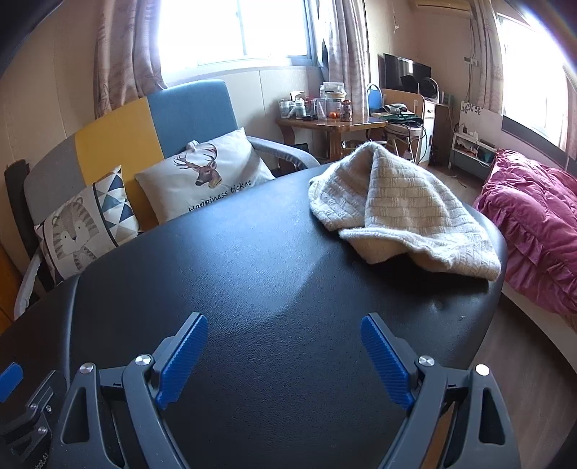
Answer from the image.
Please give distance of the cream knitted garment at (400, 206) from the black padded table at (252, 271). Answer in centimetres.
Around 25.8 cm
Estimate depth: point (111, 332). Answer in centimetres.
Around 24.7 cm
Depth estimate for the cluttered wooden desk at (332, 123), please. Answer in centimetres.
Around 103.5 cm
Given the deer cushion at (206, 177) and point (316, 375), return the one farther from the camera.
The deer cushion at (206, 177)
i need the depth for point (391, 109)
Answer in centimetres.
Around 133.2 cm
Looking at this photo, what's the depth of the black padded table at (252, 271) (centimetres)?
Around 32.5 cm
